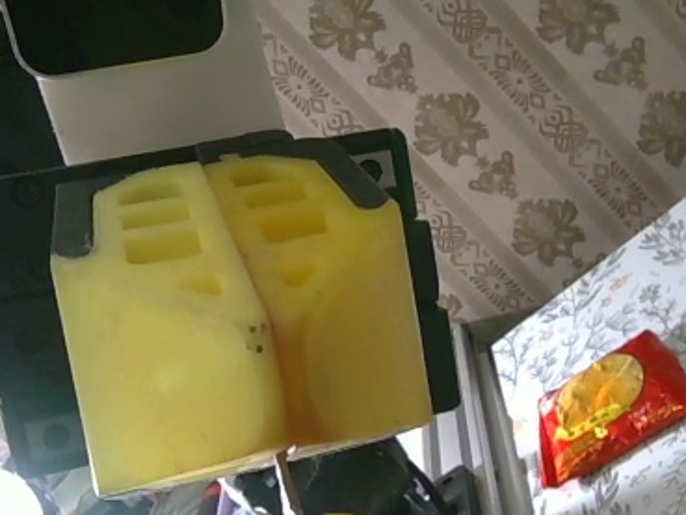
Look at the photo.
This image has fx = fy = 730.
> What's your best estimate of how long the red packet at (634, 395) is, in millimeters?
99 millimeters.
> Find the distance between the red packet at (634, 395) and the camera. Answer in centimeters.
43.3 centimeters.
